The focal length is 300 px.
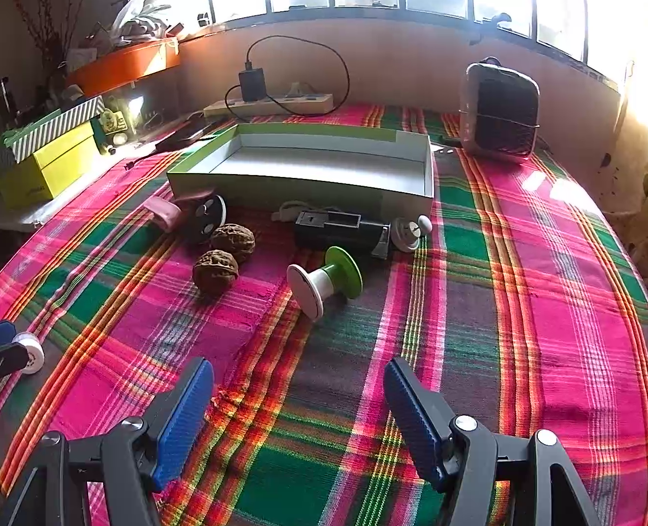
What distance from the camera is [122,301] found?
0.185 m

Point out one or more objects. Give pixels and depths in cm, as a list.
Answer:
- pink clip (165, 212): 23.1 cm
- black block (339, 231): 20.3 cm

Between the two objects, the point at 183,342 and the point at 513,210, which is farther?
the point at 513,210

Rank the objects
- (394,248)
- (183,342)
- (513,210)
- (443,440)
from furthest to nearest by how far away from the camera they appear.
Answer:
1. (513,210)
2. (394,248)
3. (183,342)
4. (443,440)

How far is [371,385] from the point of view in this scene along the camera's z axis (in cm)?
14.1

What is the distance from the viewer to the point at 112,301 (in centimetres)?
18.5

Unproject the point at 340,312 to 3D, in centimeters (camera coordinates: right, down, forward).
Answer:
(1.0, 2.9, 17.6)

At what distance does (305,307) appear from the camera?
170 mm

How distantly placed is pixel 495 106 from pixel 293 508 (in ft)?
1.421

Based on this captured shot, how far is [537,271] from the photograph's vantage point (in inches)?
7.81

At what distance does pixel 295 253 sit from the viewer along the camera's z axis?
8.49 inches

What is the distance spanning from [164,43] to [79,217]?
0.453 metres

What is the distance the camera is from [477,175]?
0.315m

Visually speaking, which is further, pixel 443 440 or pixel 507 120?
pixel 507 120

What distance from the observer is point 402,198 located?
21.3 cm

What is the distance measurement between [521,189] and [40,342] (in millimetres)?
505

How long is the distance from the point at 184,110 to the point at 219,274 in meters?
0.686

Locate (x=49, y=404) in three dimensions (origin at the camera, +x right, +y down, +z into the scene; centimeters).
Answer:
(-17.6, 8.9, 11.7)
